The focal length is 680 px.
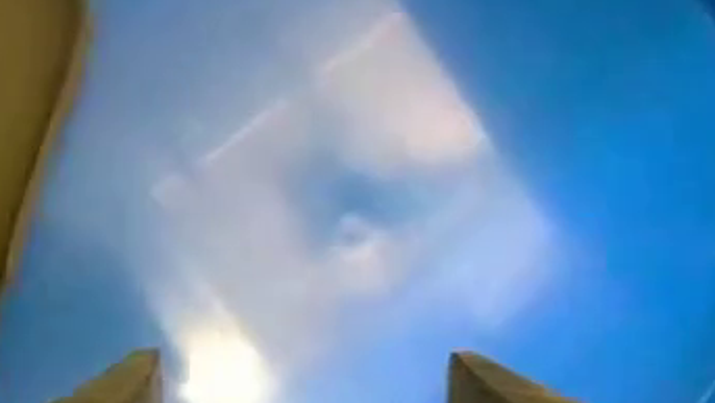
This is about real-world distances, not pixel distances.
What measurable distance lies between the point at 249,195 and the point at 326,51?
74mm

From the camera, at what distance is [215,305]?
0.263 m

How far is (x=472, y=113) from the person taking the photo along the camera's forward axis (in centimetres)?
33.0

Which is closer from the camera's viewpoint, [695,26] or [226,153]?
[226,153]

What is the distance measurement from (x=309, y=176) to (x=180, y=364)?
3.75 inches

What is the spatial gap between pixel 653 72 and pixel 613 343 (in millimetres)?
142

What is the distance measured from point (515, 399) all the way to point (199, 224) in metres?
0.197

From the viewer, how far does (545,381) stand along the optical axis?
324mm

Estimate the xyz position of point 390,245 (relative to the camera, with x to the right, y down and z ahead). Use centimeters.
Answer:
(1.3, 2.0, 30.1)

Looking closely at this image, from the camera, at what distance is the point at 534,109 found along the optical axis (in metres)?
0.345

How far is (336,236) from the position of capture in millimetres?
291

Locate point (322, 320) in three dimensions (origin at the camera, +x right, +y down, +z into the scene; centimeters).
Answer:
(-1.5, 5.0, 28.2)

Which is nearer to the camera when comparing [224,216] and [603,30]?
[224,216]

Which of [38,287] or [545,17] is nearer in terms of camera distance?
[38,287]

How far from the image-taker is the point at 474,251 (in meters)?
0.318

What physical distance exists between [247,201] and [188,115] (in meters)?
0.042

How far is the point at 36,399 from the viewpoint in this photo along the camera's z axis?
22.8 centimetres

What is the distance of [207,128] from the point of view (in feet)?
0.897

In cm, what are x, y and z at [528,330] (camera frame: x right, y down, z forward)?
(7.7, 6.0, 32.4)

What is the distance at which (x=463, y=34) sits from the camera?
1.097ft

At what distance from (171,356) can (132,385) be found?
0.583 feet
